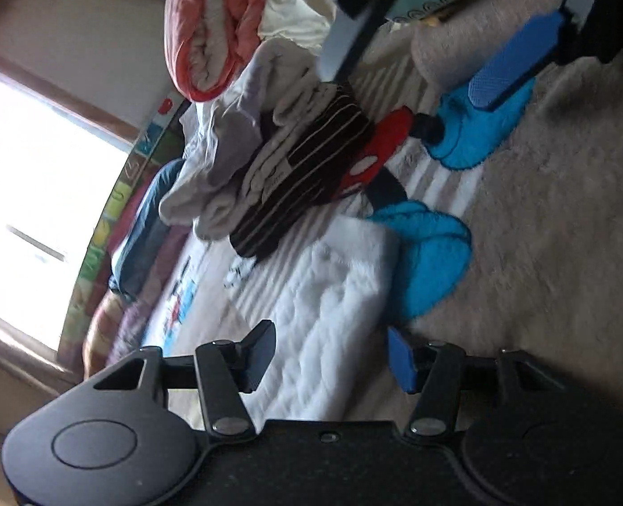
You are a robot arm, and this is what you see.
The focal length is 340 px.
(1) Depth of the point at column 415, row 352 from the viewer? Tell me briefly.
Solution: Roughly 0.093m from the viewpoint.
(2) Any patterned blanket in view?
Solution: Yes.
(3) Locate the colourful bed rail with one point. (Use "NOT_FOUND" if it's out of view.)
Solution: column 110, row 214
(4) At which pixel can you see a white fluffy cloth, and how far away, in m? (Use "NOT_FOUND" if it's out of view.)
Solution: column 329, row 303, 0.157m
